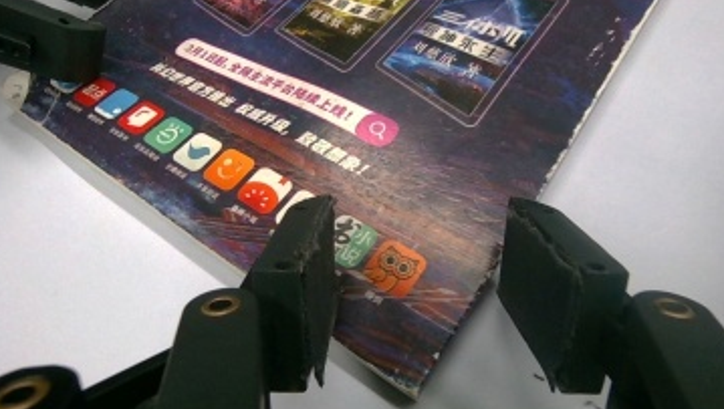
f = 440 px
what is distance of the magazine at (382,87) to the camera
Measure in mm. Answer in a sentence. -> The camera sees the magazine at (382,87) at a depth of 144 mm.
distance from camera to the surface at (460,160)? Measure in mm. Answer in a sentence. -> Along the camera's viewing axis, the surface at (460,160) is 125 mm out.
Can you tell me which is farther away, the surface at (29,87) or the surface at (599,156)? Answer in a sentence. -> Seen from the camera, of the surface at (29,87) and the surface at (599,156) the further one is the surface at (29,87).
